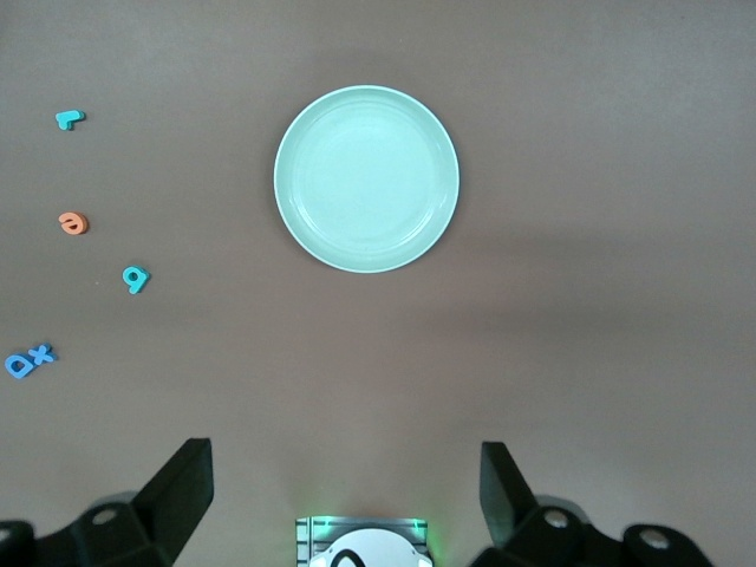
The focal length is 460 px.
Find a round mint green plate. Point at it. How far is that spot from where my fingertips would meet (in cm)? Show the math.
Where the fingertips would meet: pixel (350, 451), depth ~ 16.4 cm
Round mint green plate: pixel (366, 176), depth ~ 50.7 cm
Forward = object depth - fingertip depth = 50.7 - 16.4 = 34.3 cm
Right of the fingertips ~ -0.5 cm
Down from the fingertips ~ -18.0 cm
Total distance = sqrt(forward**2 + right**2 + down**2) = sqrt(34.3**2 + (-0.5)**2 + (-18.0)**2) = 38.7 cm
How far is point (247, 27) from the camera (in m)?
0.460
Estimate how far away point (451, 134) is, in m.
0.498
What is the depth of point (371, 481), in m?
0.654
